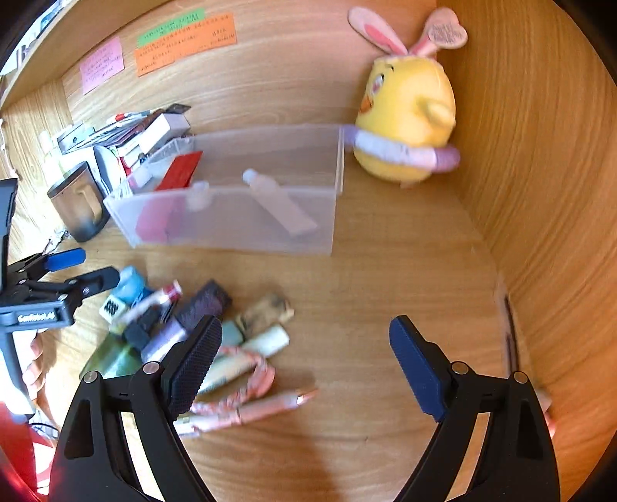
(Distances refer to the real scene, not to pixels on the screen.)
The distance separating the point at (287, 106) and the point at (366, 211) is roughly 23.2 cm.
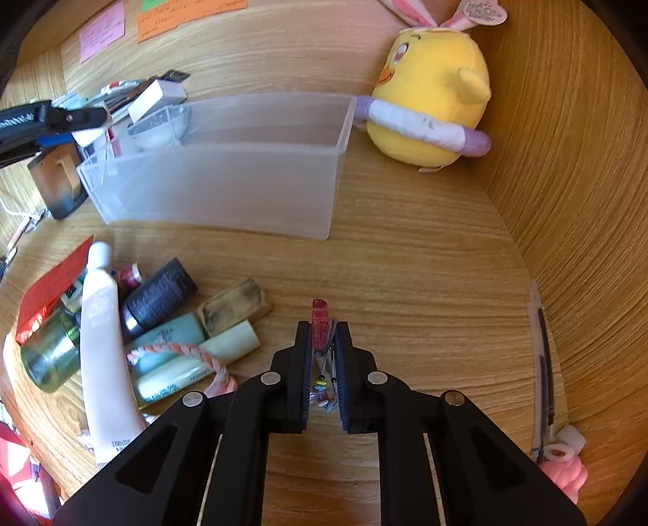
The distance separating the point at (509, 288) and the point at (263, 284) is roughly 18.2 cm.
